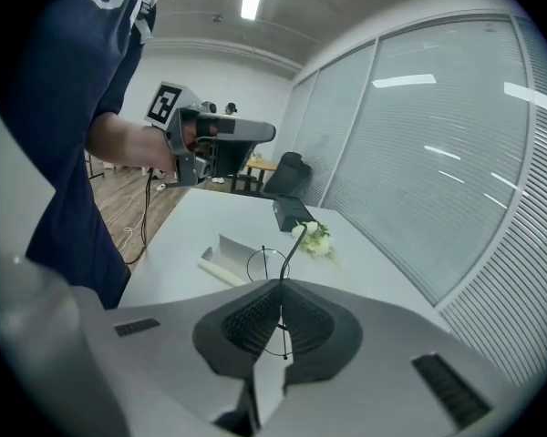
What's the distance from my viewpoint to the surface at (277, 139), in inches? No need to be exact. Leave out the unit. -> 106
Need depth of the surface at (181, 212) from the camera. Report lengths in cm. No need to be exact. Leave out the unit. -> 50
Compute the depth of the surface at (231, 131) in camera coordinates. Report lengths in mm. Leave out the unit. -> 157
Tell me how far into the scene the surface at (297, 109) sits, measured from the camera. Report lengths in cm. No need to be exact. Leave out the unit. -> 187
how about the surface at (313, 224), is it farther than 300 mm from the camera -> yes
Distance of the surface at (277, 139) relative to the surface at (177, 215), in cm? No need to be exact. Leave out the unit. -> 281
